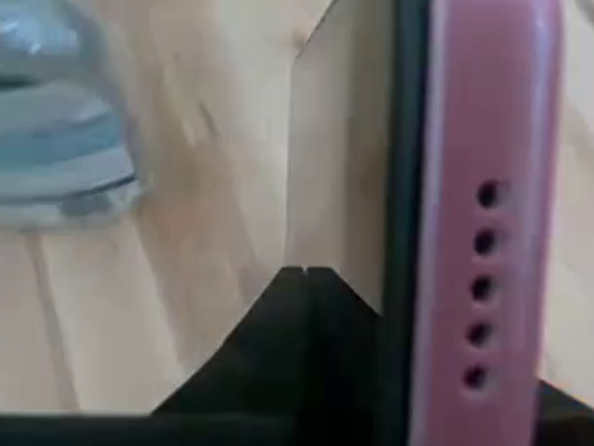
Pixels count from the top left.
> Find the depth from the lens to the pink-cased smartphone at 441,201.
4.8 cm
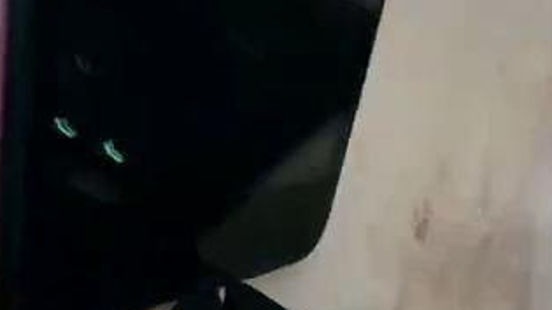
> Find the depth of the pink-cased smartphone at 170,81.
8.6 cm
